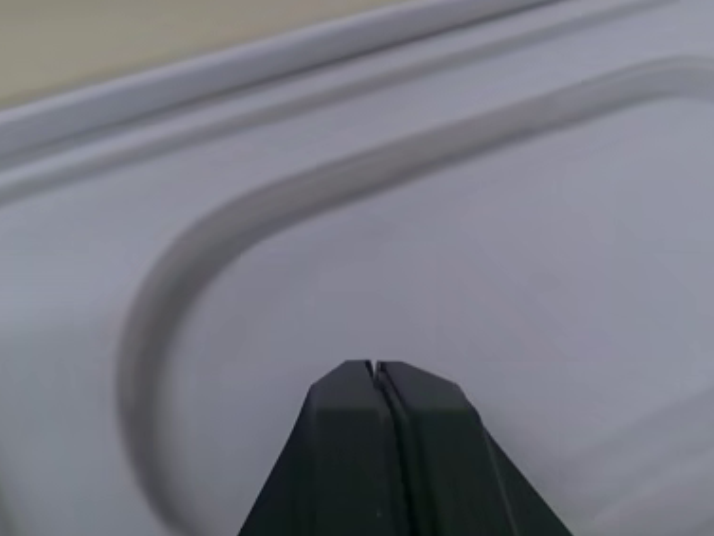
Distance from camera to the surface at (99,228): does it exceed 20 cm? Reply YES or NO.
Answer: NO
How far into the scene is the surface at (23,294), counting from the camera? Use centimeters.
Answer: 9
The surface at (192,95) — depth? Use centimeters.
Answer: 11
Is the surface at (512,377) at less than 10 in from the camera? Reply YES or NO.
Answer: YES
